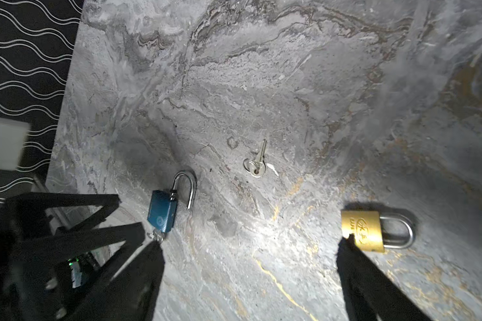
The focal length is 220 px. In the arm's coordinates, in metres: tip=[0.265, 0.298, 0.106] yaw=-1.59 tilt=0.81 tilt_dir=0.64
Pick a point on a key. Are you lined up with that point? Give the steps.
Key: pixel (255, 166)
Spot straight below the gripper: (312, 211)
Gap right in the picture: about -0.051 m
Gap up in the picture: about 0.034 m
Picture right, in the arm's axes = (cos(yaw), sin(yaw)) = (cos(-1.59), sin(-1.59)) = (-0.019, -1.000)
Picture up, in the arm's axes = (-sin(yaw), cos(yaw)) = (1.000, -0.019)
Move = gap right * picture right + gap up * picture up = -0.051 * (-0.019, -1.000) + 0.034 * (1.000, -0.019) = (0.035, 0.050) m
Goal = tip + move = (0.265, 0.298) + (0.035, 0.050) = (0.300, 0.348) m
Distance to move = sqrt(0.035^2 + 0.050^2) = 0.061 m
Lined up (within 0.02 m)? 0.061 >= 0.02, so no
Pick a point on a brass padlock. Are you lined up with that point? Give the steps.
Brass padlock: pixel (359, 221)
Spot straight below the gripper: (312, 211)
Gap right in the picture: about 0.036 m
Gap up in the picture: about 0.000 m
Picture right, in the arm's axes = (cos(yaw), sin(yaw)) = (cos(-1.59), sin(-1.59)) = (-0.019, -1.000)
Picture up, in the arm's axes = (-sin(yaw), cos(yaw)) = (1.000, -0.019)
Move = gap right * picture right + gap up * picture up = 0.036 * (-0.019, -1.000) + 0.000 * (1.000, -0.019) = (-0.001, -0.036) m
Goal = tip + move = (0.265, 0.298) + (-0.001, -0.036) = (0.264, 0.262) m
Distance to move = sqrt((-0.001)^2 + (-0.036)^2) = 0.036 m
Lined up (within 0.02 m)? 0.036 >= 0.02, so no
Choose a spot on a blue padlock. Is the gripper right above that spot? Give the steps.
Blue padlock: pixel (162, 208)
Spot straight below the gripper: (312, 211)
Gap right in the picture: about -0.169 m
Gap up in the picture: about -0.011 m
Picture right, in the arm's axes = (cos(yaw), sin(yaw)) = (cos(-1.59), sin(-1.59)) = (-0.019, -1.000)
Picture up, in the arm's axes = (-sin(yaw), cos(yaw)) = (1.000, -0.019)
Move = gap right * picture right + gap up * picture up = -0.169 * (-0.019, -1.000) + (-0.011) * (1.000, -0.019) = (-0.008, 0.169) m
Goal = tip + move = (0.265, 0.298) + (-0.008, 0.169) = (0.257, 0.467) m
Distance to move = sqrt((-0.008)^2 + 0.169^2) = 0.169 m
Lined up (within 0.02 m)? 0.169 >= 0.02, so no
